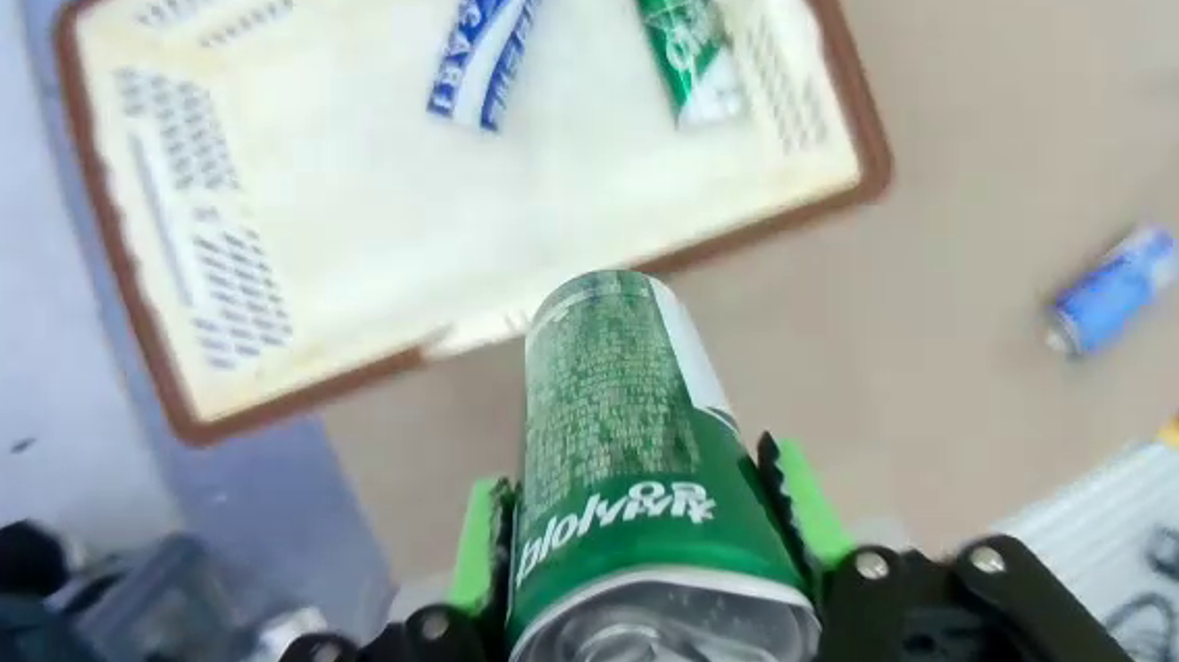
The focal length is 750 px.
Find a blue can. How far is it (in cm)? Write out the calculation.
Pixel: (484, 32)
Opposite edges: (457, 20), (524, 43)
Apparent size = sqrt((524 - 457)^2 + (43 - 20)^2) = 71 px
Real size ≈ 4.7 cm
Distance = focal length * real size / apparent size = 750 * 4.7 / 71 = 49.6 cm
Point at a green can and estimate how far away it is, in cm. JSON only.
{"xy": [625, 459], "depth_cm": 12.5}
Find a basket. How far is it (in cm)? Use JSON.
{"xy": [117, 254], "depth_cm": 33.5}
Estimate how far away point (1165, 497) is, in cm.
70.1
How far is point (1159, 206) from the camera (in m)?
0.530
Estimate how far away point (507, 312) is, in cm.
35.2
